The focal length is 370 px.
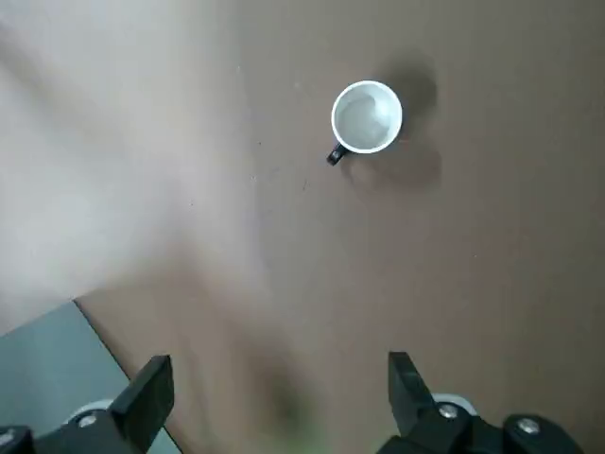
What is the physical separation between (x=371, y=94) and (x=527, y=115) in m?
0.24

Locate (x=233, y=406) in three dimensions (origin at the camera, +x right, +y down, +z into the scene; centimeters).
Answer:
(-13.3, 33.3, 68.2)

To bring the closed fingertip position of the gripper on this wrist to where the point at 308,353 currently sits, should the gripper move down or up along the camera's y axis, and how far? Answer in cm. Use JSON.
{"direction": "down", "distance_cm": 16.8}

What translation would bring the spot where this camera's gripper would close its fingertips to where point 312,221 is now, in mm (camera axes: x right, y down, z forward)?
(23, -66, 453)

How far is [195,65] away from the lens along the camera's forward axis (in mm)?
575

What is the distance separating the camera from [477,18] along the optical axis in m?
0.53

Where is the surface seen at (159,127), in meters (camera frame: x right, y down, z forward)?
(-0.237, -0.166, 0.597)

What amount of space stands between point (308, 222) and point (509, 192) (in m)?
0.32

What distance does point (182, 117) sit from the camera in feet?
1.94

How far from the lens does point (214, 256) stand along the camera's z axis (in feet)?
2.07

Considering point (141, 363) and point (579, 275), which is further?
point (141, 363)

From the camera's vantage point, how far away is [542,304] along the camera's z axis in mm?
605

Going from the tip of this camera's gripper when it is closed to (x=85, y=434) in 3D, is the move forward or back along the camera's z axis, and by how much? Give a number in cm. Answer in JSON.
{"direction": "back", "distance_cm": 6.5}

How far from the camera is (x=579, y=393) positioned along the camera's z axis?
0.63 m

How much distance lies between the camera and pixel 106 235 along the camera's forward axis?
63.7 centimetres

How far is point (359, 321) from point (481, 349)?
0.21m

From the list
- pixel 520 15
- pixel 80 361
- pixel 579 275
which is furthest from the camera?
pixel 80 361

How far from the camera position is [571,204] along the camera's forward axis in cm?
57.2

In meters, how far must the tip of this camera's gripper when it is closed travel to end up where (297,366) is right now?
0.54

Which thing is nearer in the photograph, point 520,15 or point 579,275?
point 520,15

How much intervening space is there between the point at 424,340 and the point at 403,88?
0.42 meters

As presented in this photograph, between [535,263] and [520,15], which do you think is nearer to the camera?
[520,15]

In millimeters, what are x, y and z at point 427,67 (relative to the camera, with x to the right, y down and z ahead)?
(188, -244, 551)

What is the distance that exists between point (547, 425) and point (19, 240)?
802 millimetres

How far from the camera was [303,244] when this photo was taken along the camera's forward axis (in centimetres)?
61.7

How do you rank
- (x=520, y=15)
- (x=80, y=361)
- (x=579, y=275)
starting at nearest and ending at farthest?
1. (x=520, y=15)
2. (x=579, y=275)
3. (x=80, y=361)

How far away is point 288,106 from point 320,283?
295 millimetres
